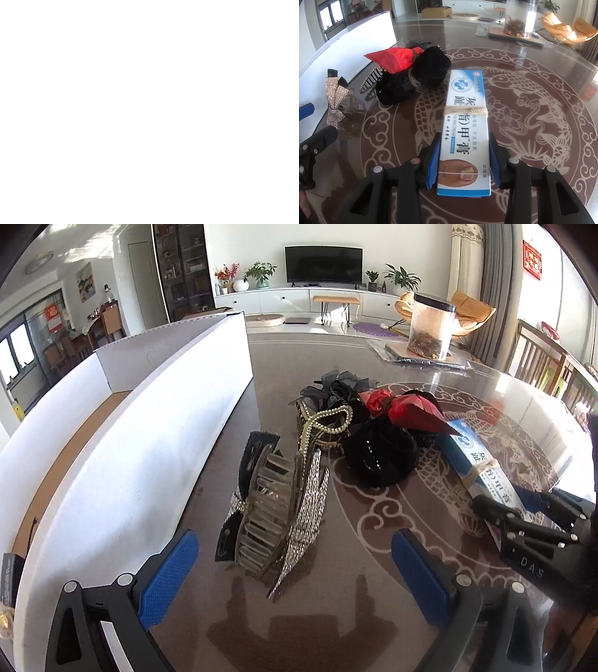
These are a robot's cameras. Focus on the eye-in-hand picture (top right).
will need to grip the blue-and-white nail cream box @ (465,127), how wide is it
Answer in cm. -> roughly 4.0 cm
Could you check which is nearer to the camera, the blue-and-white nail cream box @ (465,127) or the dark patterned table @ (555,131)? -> the blue-and-white nail cream box
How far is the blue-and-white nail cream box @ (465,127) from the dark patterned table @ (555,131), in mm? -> roughly 118 mm
